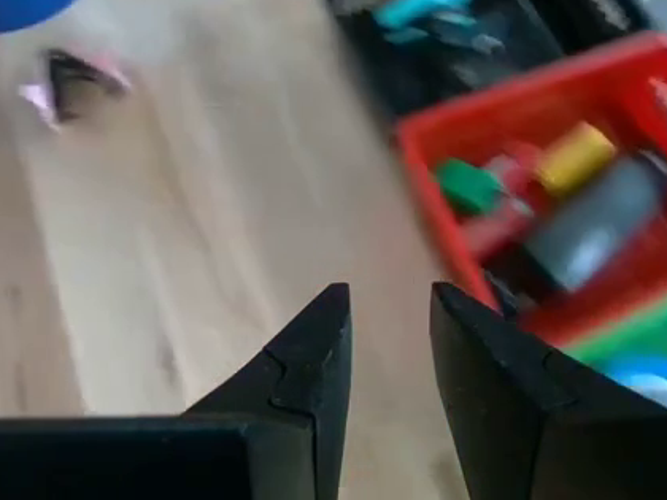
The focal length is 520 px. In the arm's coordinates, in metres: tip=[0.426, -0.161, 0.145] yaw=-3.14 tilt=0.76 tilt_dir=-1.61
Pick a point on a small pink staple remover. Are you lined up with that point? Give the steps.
Small pink staple remover: pixel (69, 80)
Spot straight below the gripper: (358, 375)
Error right in the picture: about -0.161 m
Error up in the picture: about 0.153 m
Picture right, in the arm's axes = (cos(yaw), sin(yaw)) = (cos(-3.14), sin(-3.14)) = (-1.000, -0.002)
Picture up, in the arm's axes = (-sin(yaw), cos(yaw)) = (0.002, -1.000)
Move = error right * picture right + error up * picture up = -0.161 * (-1.000, -0.002) + 0.153 * (0.002, -1.000) = (0.161, -0.153) m
Target = tip + move = (0.426, -0.161) + (0.161, -0.153) = (0.587, -0.314) m
Distance to move = sqrt(0.161^2 + (-0.153)^2) = 0.222 m
Lined up (within 0.02 m)? 0.222 >= 0.02, so no
